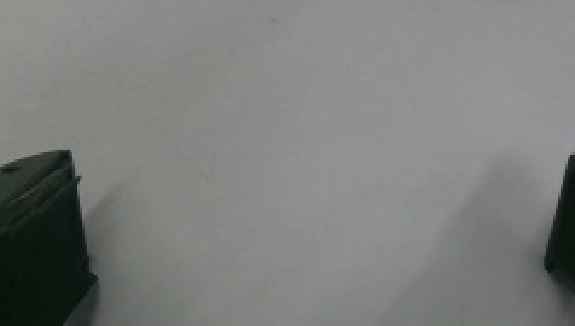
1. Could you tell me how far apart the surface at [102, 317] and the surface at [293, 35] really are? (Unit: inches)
2.9
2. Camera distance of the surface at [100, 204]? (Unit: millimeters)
102
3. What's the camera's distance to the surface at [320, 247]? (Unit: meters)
0.099
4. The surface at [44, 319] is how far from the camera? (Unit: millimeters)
74
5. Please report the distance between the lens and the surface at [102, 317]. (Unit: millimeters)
92
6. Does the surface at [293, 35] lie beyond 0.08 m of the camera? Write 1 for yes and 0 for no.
1
